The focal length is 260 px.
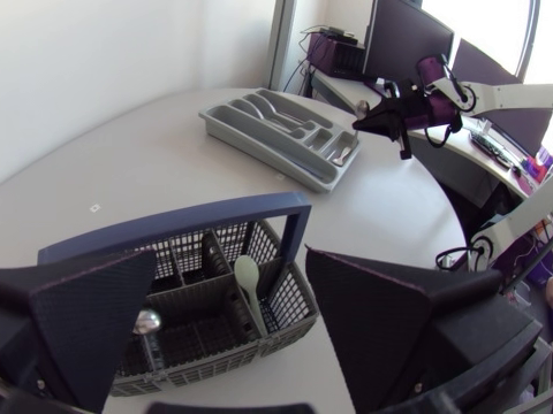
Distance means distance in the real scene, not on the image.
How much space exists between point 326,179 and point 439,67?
0.342 m

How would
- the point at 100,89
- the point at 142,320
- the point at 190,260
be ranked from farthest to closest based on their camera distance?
the point at 100,89 → the point at 190,260 → the point at 142,320

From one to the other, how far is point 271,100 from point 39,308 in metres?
0.807

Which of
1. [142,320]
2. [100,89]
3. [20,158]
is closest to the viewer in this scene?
[142,320]

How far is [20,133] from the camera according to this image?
1.168 feet

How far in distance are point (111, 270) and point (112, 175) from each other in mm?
487

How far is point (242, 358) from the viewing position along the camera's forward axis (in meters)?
0.232

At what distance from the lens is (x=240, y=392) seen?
0.851ft

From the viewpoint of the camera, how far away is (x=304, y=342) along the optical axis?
32.5 centimetres

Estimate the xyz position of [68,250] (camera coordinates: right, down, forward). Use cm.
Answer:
(-12.7, 3.0, 12.3)

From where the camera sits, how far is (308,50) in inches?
50.96

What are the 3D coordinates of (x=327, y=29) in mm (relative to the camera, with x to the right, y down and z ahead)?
(318, -930, 1146)

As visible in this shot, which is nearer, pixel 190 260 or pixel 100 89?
pixel 190 260

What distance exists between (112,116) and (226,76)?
56.7 cm

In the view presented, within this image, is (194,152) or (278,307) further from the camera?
(194,152)

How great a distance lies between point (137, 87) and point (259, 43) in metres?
0.729

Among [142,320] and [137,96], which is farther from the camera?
[137,96]

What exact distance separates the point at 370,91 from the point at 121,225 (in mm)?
1381

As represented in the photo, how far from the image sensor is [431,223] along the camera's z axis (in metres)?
0.564

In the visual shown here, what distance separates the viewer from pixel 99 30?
1.367 feet

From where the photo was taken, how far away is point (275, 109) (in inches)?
30.12

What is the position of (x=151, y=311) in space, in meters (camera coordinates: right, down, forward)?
(-0.113, 0.101, 0.211)

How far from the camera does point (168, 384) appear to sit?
20.0cm
